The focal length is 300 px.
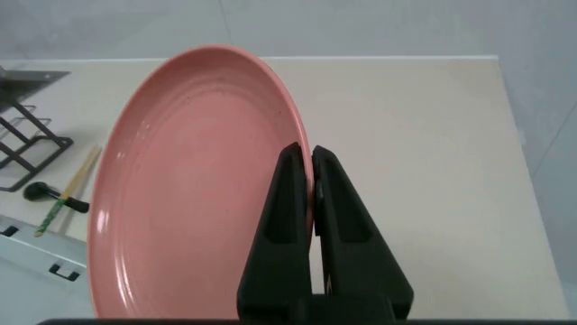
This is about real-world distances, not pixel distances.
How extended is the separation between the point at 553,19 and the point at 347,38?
384mm

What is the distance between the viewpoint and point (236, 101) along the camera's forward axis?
0.506ft

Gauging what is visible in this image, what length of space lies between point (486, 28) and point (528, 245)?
1.545 ft

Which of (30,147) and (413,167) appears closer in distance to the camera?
(413,167)

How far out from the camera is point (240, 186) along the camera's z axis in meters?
0.149

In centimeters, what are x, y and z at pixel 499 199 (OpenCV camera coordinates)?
(26.6, 4.4, 36.4)

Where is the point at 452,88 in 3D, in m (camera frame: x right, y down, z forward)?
(0.311, -0.140, 0.547)

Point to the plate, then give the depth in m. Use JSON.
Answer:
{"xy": [188, 171], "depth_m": 0.169}

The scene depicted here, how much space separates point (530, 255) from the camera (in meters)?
0.309

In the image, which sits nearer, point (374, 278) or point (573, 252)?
point (374, 278)

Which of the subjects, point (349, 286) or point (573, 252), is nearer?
point (349, 286)

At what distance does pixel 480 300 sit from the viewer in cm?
28.8

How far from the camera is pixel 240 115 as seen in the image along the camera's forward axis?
0.153 meters

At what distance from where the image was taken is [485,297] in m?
0.290

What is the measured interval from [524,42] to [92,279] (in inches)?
30.69

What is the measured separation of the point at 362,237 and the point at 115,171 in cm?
16.8

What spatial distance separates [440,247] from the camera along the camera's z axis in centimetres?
33.3

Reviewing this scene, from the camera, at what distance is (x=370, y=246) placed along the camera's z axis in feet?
0.258
